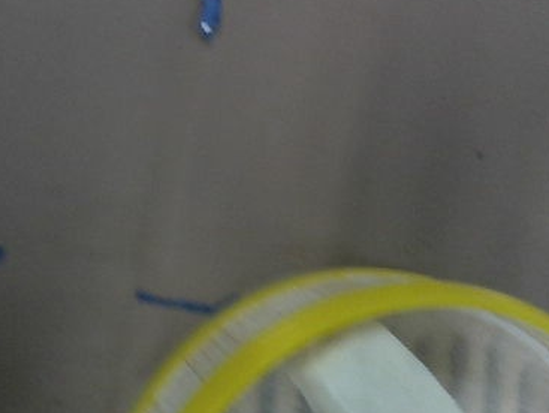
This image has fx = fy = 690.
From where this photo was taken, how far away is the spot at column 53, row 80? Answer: I'd say 24.7 cm.
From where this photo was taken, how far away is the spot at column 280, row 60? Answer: I'd say 27.4 cm.
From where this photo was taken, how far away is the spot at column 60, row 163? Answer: I'd say 24.9 cm.
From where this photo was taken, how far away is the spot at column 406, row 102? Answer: I'd say 29.2 cm.
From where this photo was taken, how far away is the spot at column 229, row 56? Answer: I'd say 26.7 cm.
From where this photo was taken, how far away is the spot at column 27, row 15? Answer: I'd say 24.3 cm.
